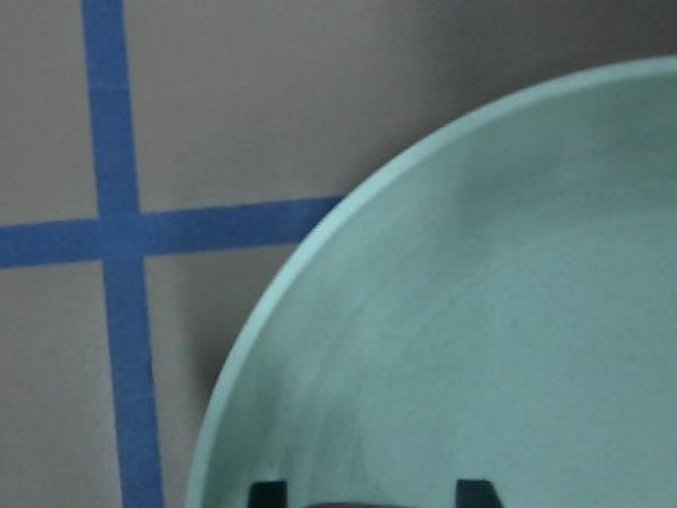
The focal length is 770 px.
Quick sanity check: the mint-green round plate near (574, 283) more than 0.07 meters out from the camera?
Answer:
yep
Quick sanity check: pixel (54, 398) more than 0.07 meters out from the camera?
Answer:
yep
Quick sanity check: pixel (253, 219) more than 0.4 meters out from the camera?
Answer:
nope
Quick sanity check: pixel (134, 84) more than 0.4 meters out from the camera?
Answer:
nope
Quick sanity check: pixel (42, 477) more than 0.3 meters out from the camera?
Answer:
nope
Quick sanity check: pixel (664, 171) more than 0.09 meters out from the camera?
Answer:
yep
